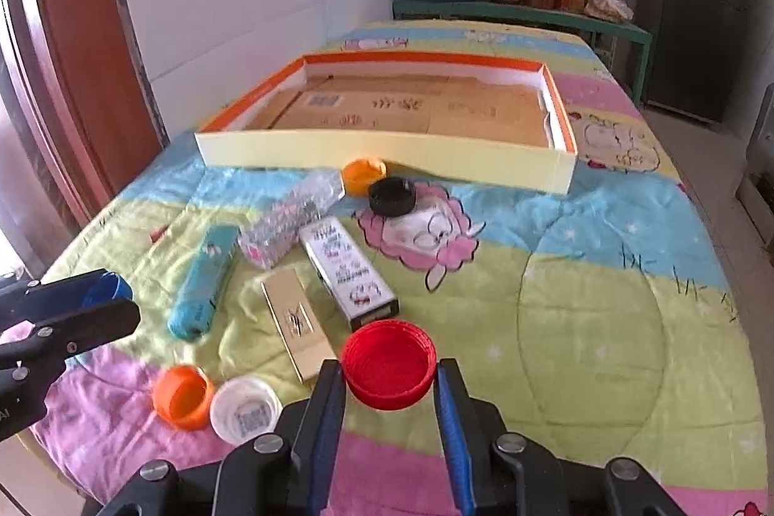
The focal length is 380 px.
<question>Would a gripper starting at the left edge of the image have less or more risk of hitting the teal lighter than one at the right edge?
A. more
B. less</question>
<answer>A</answer>
<question>Which of the black cap near 393,194 or the white cap near 244,411 survives longer if the picture is cropped upward from its bottom?
A. the white cap
B. the black cap</question>
<answer>B</answer>
<question>If a person described the teal lighter as being to the left of the red cap near 390,357 here, did they get it right?
A. yes
B. no</question>
<answer>A</answer>
<question>Tap the red cap near 390,357 on its side nearest the white cap near 244,411. Does it scoot left or right as the camera sees it?
A. right
B. left</question>
<answer>A</answer>
<question>Pushing the white cap near 244,411 leftward: does that bring it nearer the image centre?
A. yes
B. no</question>
<answer>B</answer>
<question>If the camera moved only as far as the red cap near 390,357 is away, would it still fall short of the black cap near 393,194?
A. yes
B. no</question>
<answer>A</answer>
